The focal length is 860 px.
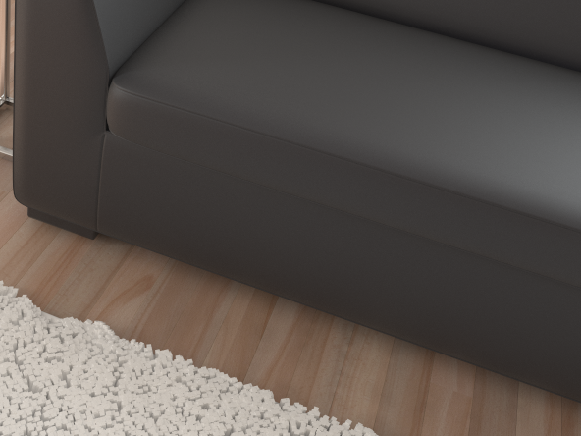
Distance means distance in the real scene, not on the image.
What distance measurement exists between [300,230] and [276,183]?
0.42 ft

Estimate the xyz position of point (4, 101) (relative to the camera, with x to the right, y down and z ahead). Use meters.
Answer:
(-0.77, -0.31, 2.27)

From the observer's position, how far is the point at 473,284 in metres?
1.69

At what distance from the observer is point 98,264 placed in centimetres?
190

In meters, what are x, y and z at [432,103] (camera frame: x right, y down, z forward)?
(0.28, -0.23, 1.74)

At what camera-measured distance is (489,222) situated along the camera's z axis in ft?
5.14

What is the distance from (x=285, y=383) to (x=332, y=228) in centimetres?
32

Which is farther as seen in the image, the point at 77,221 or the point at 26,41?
the point at 77,221

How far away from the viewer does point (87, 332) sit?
1.72 metres

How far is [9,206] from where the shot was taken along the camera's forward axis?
1987 millimetres

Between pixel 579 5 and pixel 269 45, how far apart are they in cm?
70

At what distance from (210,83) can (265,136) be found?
16 centimetres

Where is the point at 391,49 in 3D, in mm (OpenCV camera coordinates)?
(222, -368, 1890)

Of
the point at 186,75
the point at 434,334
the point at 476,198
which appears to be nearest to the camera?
the point at 476,198

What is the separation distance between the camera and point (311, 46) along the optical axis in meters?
1.84

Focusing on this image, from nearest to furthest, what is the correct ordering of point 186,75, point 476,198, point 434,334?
point 476,198
point 186,75
point 434,334

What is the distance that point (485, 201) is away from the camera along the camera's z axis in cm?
155

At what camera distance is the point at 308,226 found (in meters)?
1.72

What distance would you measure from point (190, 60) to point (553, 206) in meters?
0.73

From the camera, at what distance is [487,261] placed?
5.44ft

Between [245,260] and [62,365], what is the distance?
1.37ft

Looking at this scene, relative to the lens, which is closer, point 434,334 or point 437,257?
point 437,257

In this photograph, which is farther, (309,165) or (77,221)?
(77,221)
